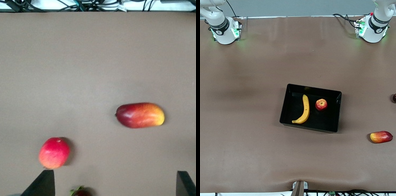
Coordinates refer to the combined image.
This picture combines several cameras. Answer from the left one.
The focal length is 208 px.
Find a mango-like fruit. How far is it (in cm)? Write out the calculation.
Pixel: (140, 115)
Edges: (116, 117), (164, 113)
Apparent size = √((164 - 116)² + (117 - 113)²) = 48 px
Actual size ≈ 11.9 cm
Distance from the camera = focal length · actual size / apparent size = 208 · 11.9 / 48 = 51.6 cm
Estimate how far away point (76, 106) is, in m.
0.581
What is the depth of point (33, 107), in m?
0.597
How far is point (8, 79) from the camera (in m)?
0.608
